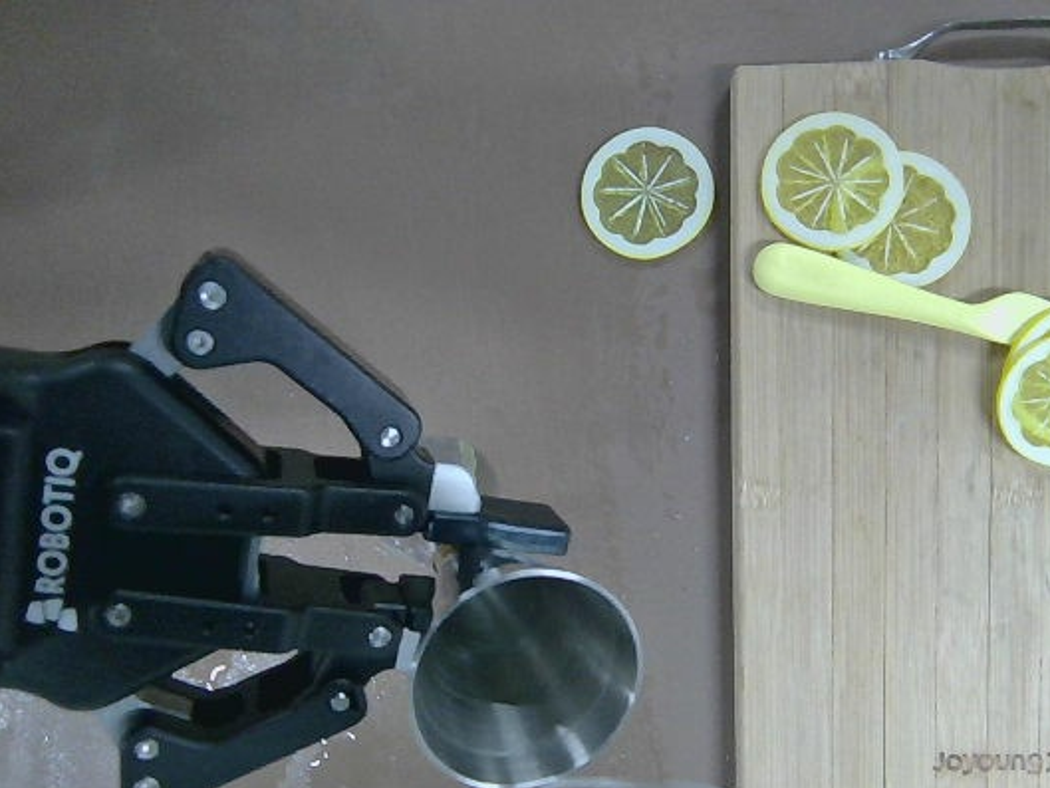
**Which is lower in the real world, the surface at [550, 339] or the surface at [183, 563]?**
surface at [550, 339]

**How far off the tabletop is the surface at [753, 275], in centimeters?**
2.1

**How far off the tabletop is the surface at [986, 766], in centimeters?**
1.7

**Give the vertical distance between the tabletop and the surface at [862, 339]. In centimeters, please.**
1.8

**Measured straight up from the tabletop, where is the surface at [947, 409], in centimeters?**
1.8

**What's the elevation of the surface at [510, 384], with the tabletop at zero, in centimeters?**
0.0

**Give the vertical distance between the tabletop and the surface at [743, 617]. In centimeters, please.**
1.6

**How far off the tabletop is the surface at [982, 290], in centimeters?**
1.8

